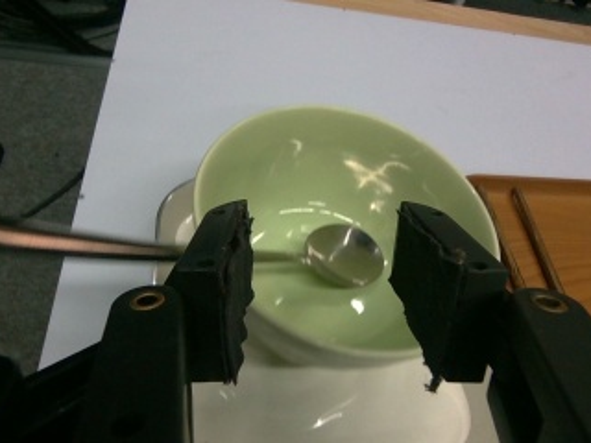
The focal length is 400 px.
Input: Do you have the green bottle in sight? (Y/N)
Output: N.
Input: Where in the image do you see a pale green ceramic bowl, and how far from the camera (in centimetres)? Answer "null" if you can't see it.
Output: (x=329, y=185), 21 centimeters
